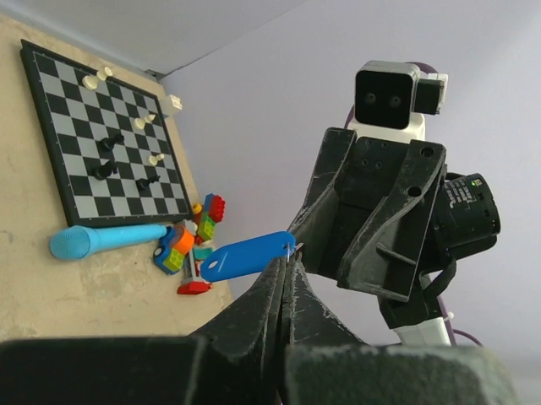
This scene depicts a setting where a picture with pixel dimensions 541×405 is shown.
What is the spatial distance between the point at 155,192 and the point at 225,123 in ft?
0.94

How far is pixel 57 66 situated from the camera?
660 millimetres

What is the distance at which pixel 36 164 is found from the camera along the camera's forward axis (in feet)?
1.90

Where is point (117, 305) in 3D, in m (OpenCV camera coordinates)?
(-0.248, 0.169, 0.615)

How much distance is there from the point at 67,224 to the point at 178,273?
252 millimetres

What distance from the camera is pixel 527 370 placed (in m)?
0.71

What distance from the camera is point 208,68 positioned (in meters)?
0.98

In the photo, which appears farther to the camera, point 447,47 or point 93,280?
point 447,47

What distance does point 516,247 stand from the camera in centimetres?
72.1

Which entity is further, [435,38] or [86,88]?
[435,38]

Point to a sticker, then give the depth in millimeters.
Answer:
(458, 202), 280 millimeters

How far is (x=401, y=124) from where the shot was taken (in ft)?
0.84

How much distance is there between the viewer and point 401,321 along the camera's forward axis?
337 millimetres

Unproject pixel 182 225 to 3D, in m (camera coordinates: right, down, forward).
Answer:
(-0.187, 0.050, 0.799)

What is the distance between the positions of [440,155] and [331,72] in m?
0.70

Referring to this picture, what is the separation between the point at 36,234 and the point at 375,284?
51.5 cm

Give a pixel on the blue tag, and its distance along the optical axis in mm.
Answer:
(248, 255), 170 mm

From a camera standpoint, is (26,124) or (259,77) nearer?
(26,124)

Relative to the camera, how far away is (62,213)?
586 millimetres
